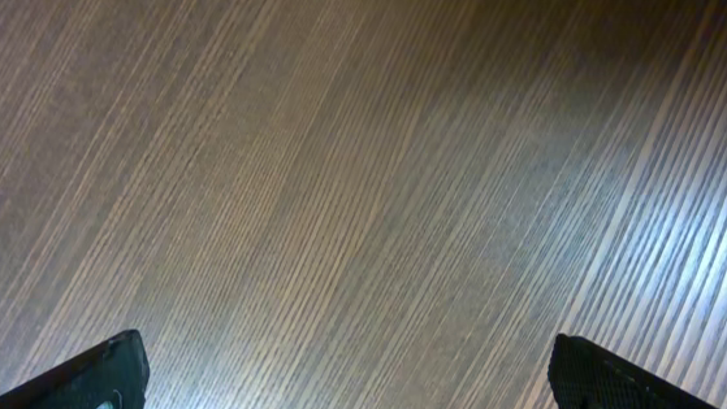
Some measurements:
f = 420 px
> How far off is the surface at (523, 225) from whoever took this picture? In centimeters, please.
The camera is 23.7 cm from the surface at (523, 225).
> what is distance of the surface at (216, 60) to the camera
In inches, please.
It's about 9.3 in away.
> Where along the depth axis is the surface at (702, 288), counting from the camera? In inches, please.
9.4 in, roughly.
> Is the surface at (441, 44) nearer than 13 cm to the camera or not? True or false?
False.
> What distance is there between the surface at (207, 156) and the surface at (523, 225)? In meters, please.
Around 0.182 m, point to point.
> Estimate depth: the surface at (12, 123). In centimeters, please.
It's about 23.4 cm away.
